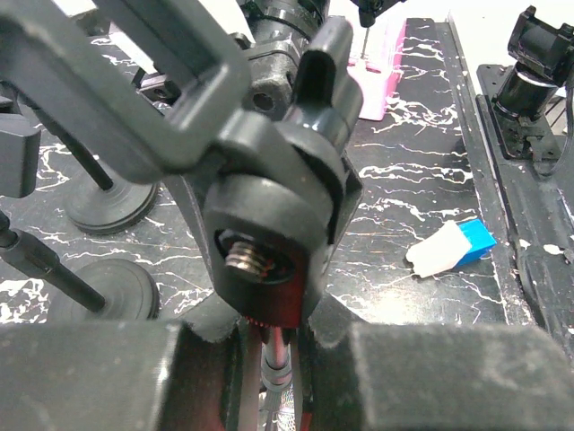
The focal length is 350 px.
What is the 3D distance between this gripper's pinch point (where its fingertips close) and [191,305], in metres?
0.242

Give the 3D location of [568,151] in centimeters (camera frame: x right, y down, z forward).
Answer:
(37.2, -8.7, 44.8)

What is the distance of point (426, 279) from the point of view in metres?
0.371

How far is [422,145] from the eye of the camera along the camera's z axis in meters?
0.476

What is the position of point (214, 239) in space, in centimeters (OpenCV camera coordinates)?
(-1.1, 0.4, 6.1)

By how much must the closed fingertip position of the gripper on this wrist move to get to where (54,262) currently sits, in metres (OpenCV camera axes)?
(-0.171, 0.016, 0.117)

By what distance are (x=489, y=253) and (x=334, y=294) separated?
181mm

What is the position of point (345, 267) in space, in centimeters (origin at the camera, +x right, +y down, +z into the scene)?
(7.1, 5.3, 38.1)

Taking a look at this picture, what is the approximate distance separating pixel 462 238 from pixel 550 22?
0.274m

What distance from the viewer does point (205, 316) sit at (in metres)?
0.080

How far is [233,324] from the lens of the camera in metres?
0.075

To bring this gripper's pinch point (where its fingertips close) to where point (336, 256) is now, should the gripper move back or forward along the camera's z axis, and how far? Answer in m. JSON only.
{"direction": "forward", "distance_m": 0.239}

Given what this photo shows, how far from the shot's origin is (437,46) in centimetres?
59.9

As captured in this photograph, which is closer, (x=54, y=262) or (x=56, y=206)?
(x=54, y=262)

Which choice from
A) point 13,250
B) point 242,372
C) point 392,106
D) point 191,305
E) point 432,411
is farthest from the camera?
point 392,106

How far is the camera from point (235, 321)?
0.257 ft

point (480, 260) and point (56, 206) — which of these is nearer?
point (480, 260)

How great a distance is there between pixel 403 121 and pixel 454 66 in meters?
0.170

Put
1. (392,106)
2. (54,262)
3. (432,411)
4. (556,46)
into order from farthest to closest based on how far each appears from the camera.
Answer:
(392,106), (556,46), (54,262), (432,411)

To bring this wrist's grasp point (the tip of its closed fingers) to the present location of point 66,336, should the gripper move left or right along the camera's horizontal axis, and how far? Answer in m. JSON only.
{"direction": "left", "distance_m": 0.018}

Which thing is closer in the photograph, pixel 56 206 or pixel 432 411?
pixel 432 411

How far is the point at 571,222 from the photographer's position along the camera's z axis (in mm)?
404

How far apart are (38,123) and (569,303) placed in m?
0.718

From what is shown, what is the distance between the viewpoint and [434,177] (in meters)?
0.444

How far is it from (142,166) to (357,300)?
33.7 centimetres

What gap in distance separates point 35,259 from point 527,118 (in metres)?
0.595

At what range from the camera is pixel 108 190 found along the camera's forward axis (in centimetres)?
42.5
